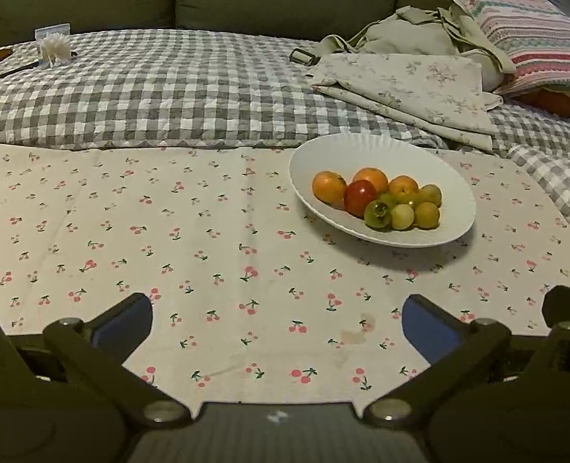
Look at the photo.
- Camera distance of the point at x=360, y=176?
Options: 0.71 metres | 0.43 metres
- 0.43 metres
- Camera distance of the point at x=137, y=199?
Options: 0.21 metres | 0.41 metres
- 0.41 metres
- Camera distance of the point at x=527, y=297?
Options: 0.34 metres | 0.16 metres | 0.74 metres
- 0.34 metres
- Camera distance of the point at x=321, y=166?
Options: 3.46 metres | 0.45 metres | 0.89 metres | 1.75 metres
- 0.45 metres
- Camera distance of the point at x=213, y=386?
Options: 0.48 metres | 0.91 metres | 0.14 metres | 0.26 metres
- 0.26 metres
